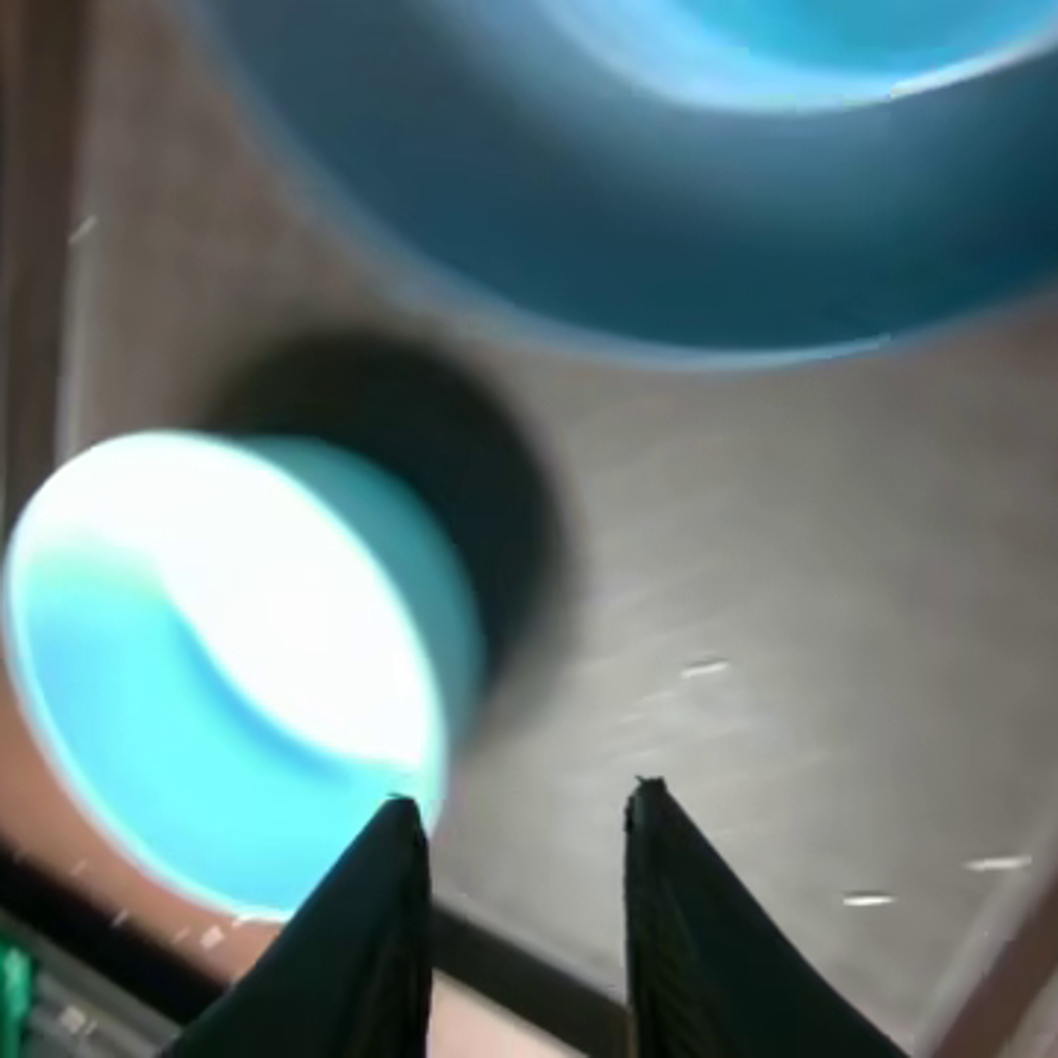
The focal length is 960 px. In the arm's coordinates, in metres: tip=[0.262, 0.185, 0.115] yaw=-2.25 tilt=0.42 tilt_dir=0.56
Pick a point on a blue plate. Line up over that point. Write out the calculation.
Blue plate: pixel (721, 180)
Going straight down, the gripper lands at: (735, 533)
Error right in the image: about -0.007 m
Error up in the image: about 0.072 m
Image right, in the arm's axes = (cos(yaw), sin(yaw)) = (cos(-2.25), sin(-2.25)) = (-0.628, -0.778)
Image up, in the arm's axes = (-sin(yaw), cos(yaw)) = (0.778, -0.628)
Move = error right * image right + error up * image up = -0.007 * (-0.628, -0.778) + 0.072 * (0.778, -0.628) = (0.060, -0.040) m
Goal = tip + move = (0.262, 0.185) + (0.060, -0.040) = (0.322, 0.145) m
Distance to move = sqrt(0.060^2 + (-0.040)^2) = 0.072 m
Lined up to begin with (within 0.02 m)? 0.072 >= 0.02, so no
